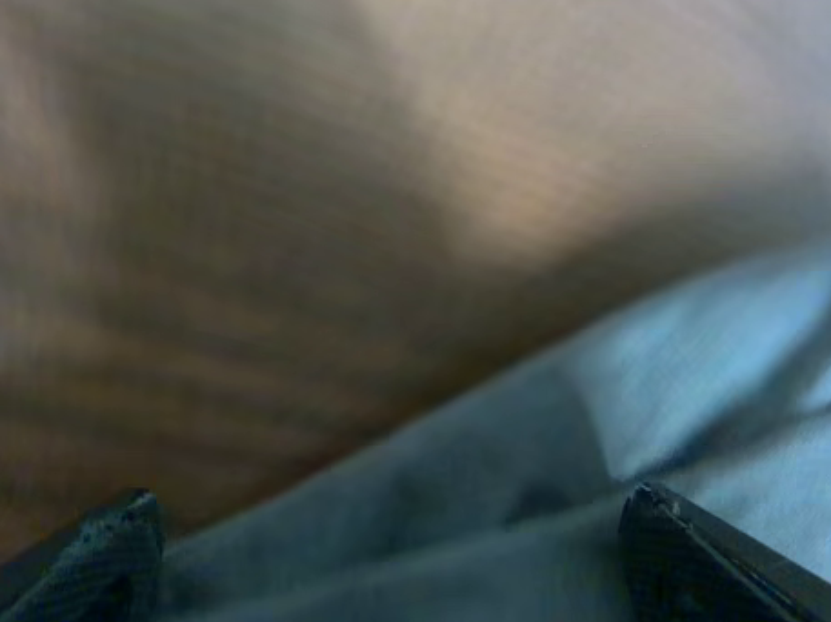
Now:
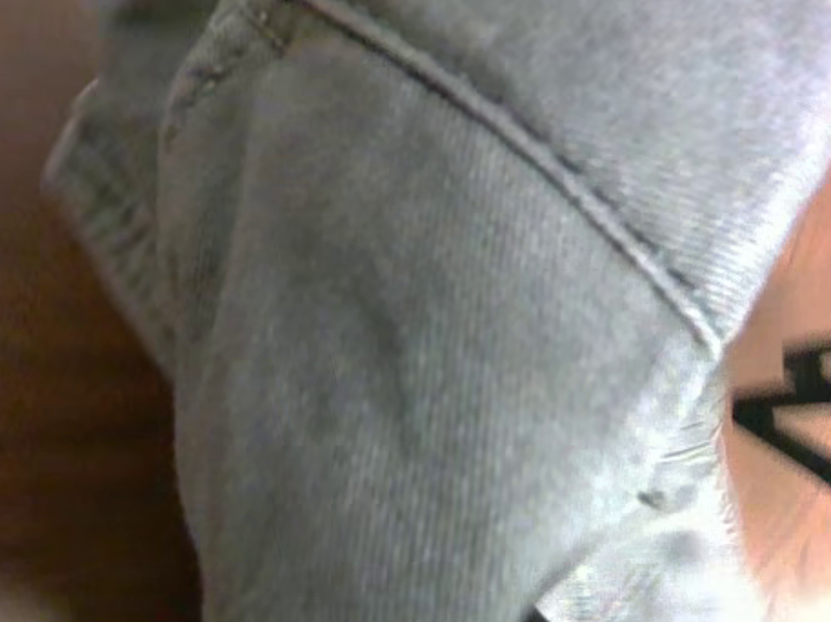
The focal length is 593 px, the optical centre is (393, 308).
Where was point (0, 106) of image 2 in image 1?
[513, 273]
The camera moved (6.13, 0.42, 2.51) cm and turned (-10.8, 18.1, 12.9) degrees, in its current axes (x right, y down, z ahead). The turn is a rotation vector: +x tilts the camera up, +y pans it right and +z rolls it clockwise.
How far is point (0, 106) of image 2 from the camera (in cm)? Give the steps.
In image 1: (513, 273)
Lens distortion: small
Corrected for the turn = (513, 273) rotated by (10.8, -18.1, -12.9) degrees = (302, 154)
Parallax in x = 302 − 0 = 302 px
Pixels from centre = 302 − 393 = -91 px
Depth = (focal length × move right − pixels from centre × move ahead) ÷ parallax = (593 × 6.13 − (-91) × 2.51) ÷ 302 = (3635.09 − (-228.41)) ÷ 302 = 3863.5 ÷ 302 = 12.8 cm
